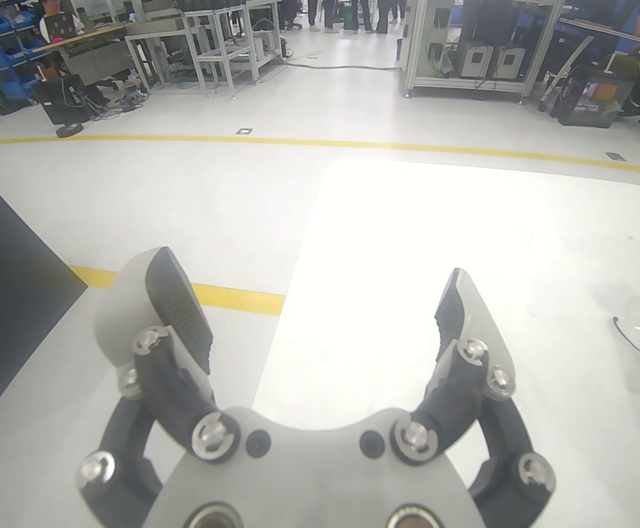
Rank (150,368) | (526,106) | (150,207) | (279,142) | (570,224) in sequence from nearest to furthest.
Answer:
(150,368) → (570,224) → (150,207) → (279,142) → (526,106)

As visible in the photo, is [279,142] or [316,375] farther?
[279,142]

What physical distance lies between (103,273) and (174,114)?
220.3 centimetres

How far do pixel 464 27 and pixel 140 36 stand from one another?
3547 mm

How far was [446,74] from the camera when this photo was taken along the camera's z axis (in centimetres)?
265.3

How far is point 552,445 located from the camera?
0.22 meters

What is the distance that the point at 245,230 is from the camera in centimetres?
146.6

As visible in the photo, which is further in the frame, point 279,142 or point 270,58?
point 270,58

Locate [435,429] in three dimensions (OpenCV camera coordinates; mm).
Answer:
(27, 39, 63)

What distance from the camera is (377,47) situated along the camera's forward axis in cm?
432.5

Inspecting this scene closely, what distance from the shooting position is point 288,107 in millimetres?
2670

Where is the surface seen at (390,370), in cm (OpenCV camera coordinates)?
(7.2, 11.0, 27.6)

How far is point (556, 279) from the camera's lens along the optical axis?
0.35 meters

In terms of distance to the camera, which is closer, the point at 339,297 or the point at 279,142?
the point at 339,297

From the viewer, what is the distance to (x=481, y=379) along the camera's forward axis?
0.08 metres

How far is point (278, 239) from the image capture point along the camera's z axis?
4.621ft

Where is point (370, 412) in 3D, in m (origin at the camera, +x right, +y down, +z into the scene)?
(0.047, 0.139, 0.250)

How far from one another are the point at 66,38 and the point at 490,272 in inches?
170.22

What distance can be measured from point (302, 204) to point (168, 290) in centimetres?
155.1

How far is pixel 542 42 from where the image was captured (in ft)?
7.21

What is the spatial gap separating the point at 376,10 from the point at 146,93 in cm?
457.8

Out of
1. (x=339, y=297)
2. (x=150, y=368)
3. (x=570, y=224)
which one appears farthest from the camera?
(x=570, y=224)

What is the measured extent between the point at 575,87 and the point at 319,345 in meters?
3.25
